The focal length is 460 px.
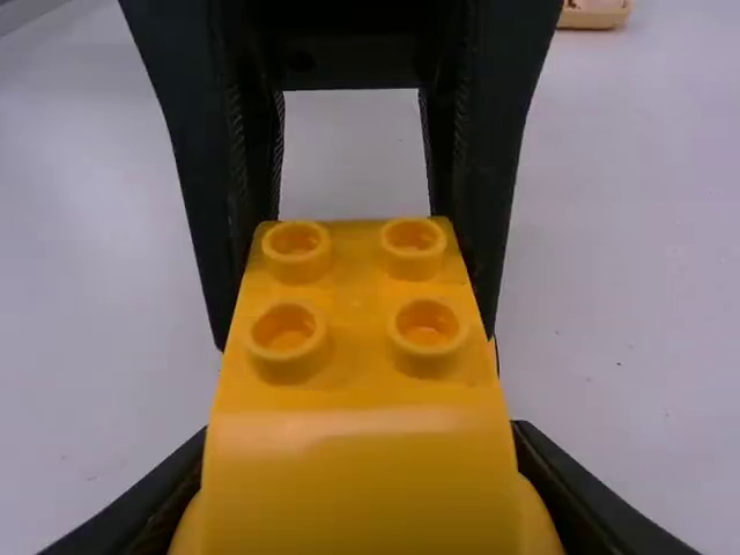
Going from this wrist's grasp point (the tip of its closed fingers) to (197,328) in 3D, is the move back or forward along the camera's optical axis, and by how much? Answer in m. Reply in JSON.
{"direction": "forward", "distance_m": 0.040}

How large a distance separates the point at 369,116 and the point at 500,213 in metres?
0.19

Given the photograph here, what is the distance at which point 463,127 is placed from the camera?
2.58 inches

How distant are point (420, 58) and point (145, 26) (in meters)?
0.07

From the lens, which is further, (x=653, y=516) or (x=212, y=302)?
(x=653, y=516)

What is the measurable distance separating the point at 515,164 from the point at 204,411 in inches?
3.73

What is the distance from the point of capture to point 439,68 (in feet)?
0.34

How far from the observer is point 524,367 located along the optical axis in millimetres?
126

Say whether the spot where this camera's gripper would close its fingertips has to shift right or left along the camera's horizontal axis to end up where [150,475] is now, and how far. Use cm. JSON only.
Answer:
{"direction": "left", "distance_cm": 3.3}

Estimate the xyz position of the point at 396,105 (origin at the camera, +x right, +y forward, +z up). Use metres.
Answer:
(0.014, 0.251, 0.098)

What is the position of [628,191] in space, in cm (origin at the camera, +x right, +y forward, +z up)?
(10.9, 19.1, 3.9)

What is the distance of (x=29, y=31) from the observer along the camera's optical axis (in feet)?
1.12

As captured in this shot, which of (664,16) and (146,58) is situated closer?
(146,58)

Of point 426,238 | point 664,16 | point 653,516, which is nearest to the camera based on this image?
point 426,238

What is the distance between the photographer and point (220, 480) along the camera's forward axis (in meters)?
0.04

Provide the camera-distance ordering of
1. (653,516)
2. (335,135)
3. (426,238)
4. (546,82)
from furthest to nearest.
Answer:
(546,82), (335,135), (653,516), (426,238)

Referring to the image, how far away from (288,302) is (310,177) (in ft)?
0.49

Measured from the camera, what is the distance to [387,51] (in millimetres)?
112

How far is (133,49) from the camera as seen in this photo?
0.32m

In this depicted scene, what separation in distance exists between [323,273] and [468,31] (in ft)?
0.13

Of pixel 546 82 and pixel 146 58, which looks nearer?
pixel 146 58

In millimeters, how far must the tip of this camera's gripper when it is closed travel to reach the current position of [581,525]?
46

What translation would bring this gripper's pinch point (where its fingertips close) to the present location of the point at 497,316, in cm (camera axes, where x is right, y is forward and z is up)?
(3.8, 4.5, 2.5)

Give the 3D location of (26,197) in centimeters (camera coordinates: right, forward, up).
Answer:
(-14.1, 18.4, 3.5)

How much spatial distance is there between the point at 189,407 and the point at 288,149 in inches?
5.38

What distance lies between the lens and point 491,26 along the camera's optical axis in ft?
0.20

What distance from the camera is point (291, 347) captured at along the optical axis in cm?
5.5
